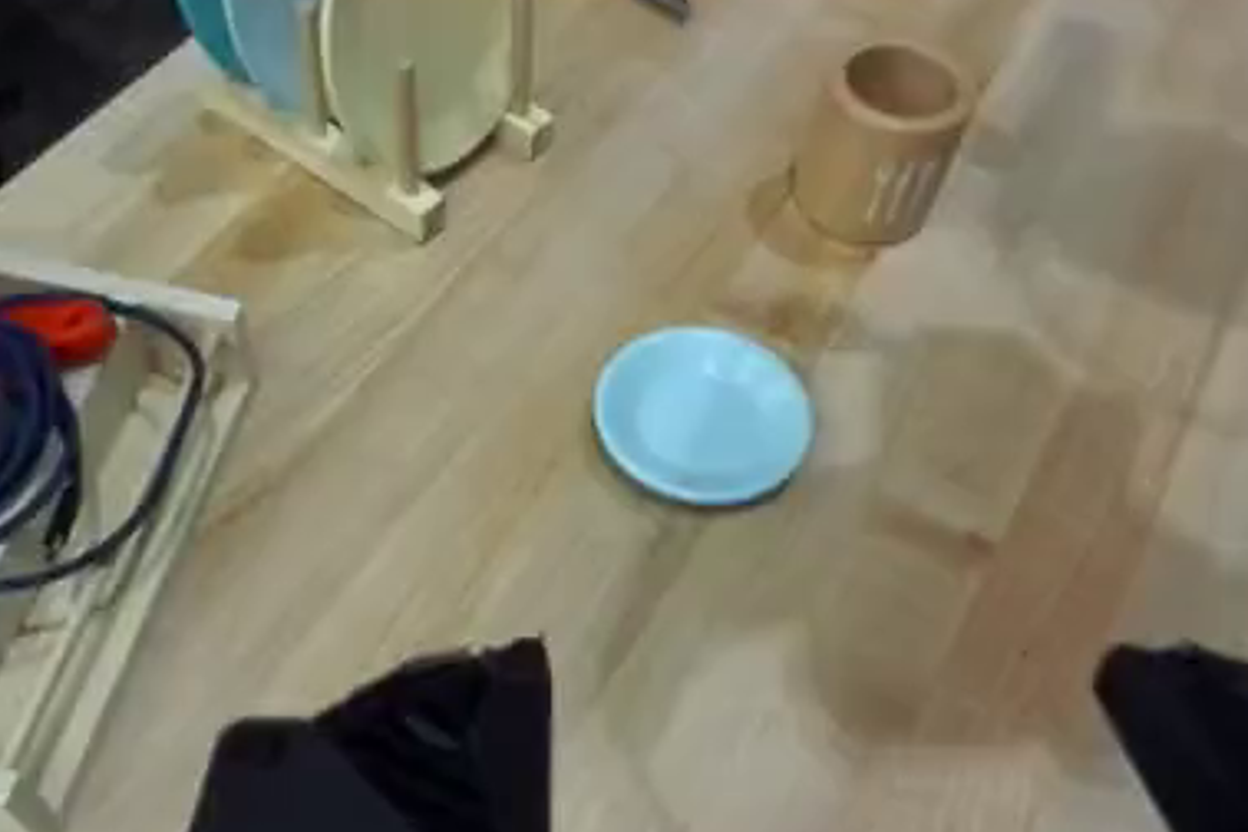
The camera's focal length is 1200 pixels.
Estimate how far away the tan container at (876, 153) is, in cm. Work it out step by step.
Real span ≈ 7.8 cm
Opposite edges: (836, 237), (923, 52)
Apparent span = sqrt((923 - 836)^2 + (237 - 52)^2) = 204 px
Distance from the camera = focal length * real span / apparent span = 1200 * 7.8 / 204 = 45.9 cm
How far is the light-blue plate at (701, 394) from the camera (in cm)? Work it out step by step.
Real span ≈ 7.8 cm
Opposite edges: (595, 416), (810, 416)
Apparent span = 810 - 595 = 215 px
Distance from the camera = focal length * real span / apparent span = 1200 * 7.8 / 215 = 43.5 cm
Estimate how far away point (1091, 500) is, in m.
0.44
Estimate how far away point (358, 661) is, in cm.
38.6
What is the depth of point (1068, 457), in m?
0.45
